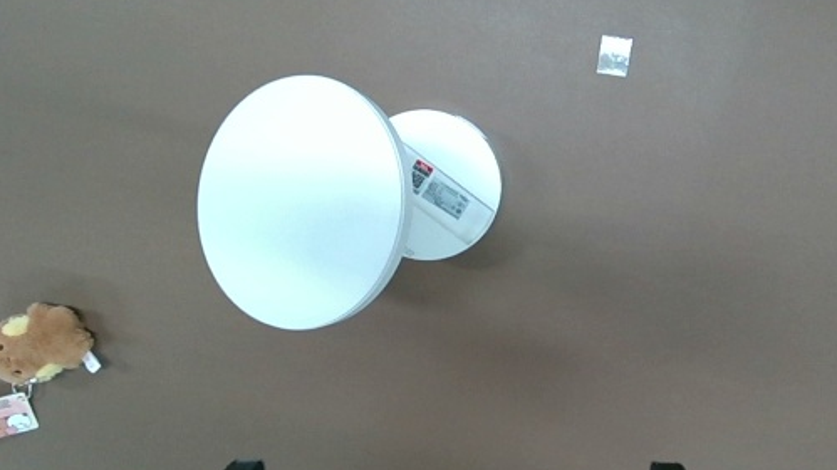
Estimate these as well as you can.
The disc is roughly 4 inches across.
Comparing the disc with the brown tagged plush, the nearer to the camera is the disc.
